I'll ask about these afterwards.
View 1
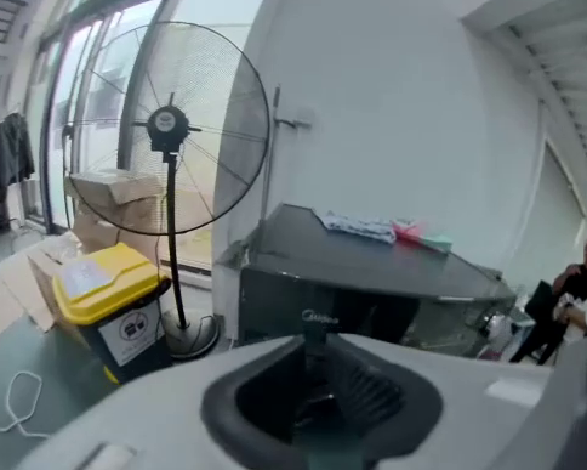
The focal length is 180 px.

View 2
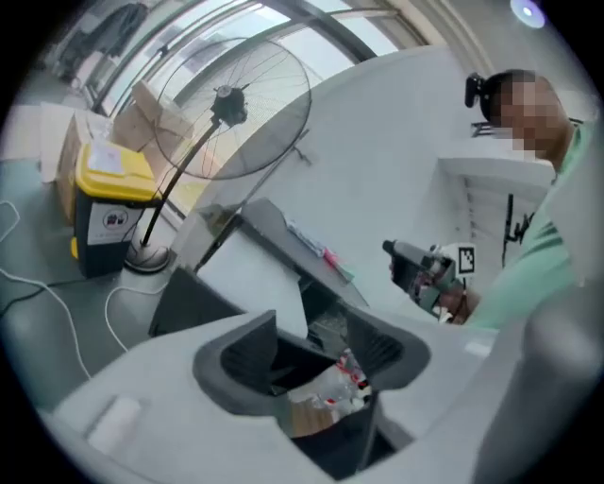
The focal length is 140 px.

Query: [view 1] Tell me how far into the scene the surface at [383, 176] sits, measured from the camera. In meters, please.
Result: 0.876 meters.
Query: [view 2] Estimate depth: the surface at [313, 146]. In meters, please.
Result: 0.875 meters.
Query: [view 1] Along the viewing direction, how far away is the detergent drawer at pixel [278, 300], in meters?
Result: 0.218 meters.
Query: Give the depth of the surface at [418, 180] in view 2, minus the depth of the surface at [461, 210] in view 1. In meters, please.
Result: 0.201 meters.
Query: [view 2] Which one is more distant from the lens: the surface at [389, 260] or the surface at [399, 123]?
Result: The surface at [389, 260].
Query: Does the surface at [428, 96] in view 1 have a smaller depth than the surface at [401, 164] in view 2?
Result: Yes.
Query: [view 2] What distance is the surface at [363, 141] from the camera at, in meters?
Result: 0.914 meters.
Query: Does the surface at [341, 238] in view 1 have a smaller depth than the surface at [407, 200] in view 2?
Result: Yes.
